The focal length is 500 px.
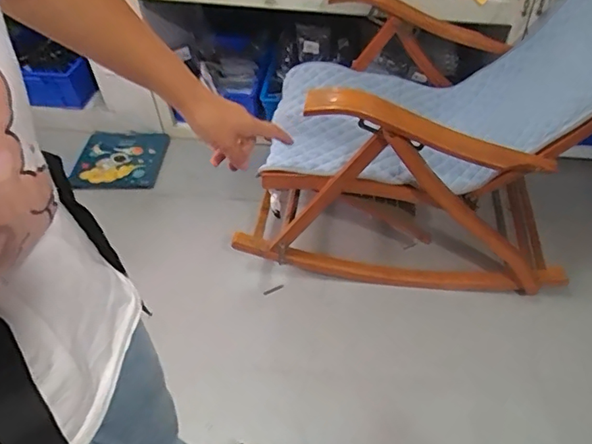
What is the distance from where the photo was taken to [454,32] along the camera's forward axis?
1359 mm

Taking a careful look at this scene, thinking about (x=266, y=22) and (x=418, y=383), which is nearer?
(x=418, y=383)

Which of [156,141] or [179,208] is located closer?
[179,208]

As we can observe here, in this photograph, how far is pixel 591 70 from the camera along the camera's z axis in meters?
1.043

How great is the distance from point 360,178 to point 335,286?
35.3 cm

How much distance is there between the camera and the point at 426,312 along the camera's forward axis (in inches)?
52.83

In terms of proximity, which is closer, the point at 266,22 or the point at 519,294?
the point at 519,294

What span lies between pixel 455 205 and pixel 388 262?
462 millimetres

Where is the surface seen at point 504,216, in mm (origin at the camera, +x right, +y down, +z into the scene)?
(648, -16, 1465)

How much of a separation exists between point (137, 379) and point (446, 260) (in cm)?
107.7

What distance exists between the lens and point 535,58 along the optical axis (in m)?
1.271

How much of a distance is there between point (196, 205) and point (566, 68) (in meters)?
1.160

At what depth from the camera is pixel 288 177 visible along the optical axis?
1212 mm

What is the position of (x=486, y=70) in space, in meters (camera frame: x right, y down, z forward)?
(0.568, -0.452, 1.409)

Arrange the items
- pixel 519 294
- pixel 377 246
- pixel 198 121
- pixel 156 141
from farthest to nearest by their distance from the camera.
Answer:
pixel 156 141
pixel 377 246
pixel 519 294
pixel 198 121

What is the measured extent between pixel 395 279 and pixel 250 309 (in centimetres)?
41.2

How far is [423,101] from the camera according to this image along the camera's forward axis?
1458 millimetres

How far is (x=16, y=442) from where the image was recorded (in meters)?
0.358

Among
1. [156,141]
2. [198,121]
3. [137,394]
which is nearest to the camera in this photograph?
[198,121]

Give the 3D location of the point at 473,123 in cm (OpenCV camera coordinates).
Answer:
(50.9, -27.9, 135.7)

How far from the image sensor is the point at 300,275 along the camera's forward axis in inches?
56.85

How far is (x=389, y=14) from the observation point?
1353 mm

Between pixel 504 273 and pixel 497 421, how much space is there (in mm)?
454
